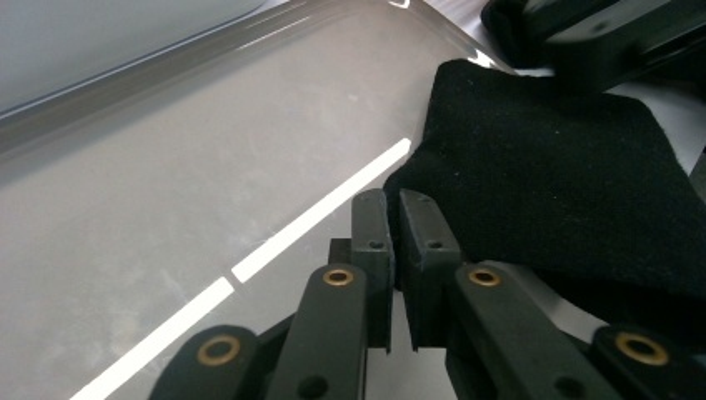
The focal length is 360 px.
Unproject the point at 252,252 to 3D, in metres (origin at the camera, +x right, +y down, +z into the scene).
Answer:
(-0.030, 0.016, 0.108)

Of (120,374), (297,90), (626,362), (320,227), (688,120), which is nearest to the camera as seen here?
(626,362)

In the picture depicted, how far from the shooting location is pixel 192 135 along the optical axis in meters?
0.122

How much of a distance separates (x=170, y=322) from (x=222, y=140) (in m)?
0.060

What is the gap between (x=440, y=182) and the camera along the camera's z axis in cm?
10.8

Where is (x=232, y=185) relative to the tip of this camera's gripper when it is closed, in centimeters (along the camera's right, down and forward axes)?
(-4.9, -1.1, 0.4)

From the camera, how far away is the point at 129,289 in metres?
0.097

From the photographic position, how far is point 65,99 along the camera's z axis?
11.7 cm

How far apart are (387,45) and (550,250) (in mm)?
110

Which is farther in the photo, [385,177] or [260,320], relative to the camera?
[385,177]

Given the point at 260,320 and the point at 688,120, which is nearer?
the point at 260,320

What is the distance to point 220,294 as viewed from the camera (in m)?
0.101

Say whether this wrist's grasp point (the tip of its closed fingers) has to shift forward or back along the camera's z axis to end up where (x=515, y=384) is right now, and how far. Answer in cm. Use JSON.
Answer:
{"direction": "back", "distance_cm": 7.2}

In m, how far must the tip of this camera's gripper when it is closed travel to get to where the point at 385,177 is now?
0.022

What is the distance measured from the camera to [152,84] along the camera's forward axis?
128mm

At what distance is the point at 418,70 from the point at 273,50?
0.062 m

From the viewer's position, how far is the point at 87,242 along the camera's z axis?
0.329ft

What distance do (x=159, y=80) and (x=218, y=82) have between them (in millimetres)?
21

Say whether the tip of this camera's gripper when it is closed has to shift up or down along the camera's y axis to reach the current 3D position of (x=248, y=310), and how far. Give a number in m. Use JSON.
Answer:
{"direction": "down", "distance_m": 0.024}

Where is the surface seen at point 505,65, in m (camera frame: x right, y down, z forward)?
(0.072, -0.062, 0.168)

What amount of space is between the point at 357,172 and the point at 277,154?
0.028 m

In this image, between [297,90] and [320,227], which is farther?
[297,90]

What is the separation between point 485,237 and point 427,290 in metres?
0.044

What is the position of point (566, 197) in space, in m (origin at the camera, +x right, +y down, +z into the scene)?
(0.072, -0.001, 0.120)

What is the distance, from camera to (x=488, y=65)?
6.55 inches

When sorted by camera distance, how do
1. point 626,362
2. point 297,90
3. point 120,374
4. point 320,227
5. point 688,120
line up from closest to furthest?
point 626,362
point 120,374
point 320,227
point 297,90
point 688,120

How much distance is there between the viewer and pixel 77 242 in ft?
0.328
